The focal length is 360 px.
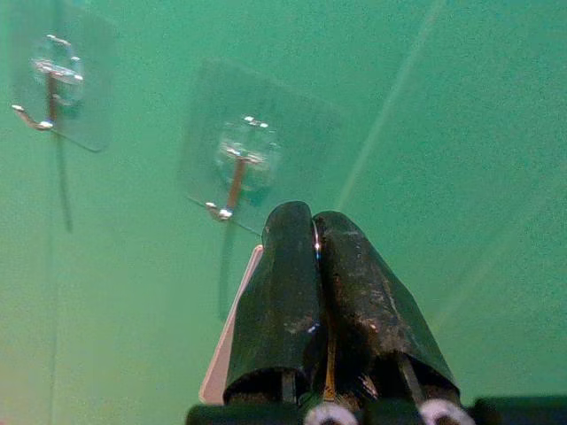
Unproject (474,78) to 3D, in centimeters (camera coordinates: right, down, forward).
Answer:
(5.6, -3.8, 10.4)

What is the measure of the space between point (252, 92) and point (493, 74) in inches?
3.02

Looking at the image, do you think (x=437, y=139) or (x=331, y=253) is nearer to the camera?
(x=331, y=253)

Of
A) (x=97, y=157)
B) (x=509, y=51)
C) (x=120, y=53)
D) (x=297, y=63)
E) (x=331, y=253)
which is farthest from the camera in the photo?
(x=97, y=157)

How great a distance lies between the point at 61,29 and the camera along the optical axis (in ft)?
0.493

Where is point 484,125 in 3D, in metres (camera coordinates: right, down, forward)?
(0.061, -0.025, 0.108)

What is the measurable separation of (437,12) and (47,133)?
0.177 meters

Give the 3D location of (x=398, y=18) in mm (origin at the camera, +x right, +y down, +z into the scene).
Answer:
(34, -56, 106)

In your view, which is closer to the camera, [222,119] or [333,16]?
[333,16]

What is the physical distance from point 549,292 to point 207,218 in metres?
0.131

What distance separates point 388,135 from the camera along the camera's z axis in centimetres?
11.9

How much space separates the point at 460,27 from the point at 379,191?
0.055m

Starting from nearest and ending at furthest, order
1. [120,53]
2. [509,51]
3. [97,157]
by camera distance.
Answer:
1. [509,51]
2. [120,53]
3. [97,157]

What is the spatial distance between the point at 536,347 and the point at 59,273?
243 millimetres

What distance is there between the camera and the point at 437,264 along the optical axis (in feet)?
0.422

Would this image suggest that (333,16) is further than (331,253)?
Yes

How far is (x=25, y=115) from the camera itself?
0.176 meters

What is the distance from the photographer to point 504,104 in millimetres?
104

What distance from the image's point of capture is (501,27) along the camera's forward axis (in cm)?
9.8

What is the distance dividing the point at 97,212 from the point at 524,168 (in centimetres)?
18.7

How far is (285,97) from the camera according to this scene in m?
0.126

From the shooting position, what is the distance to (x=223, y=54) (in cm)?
12.8

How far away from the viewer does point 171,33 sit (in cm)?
13.3
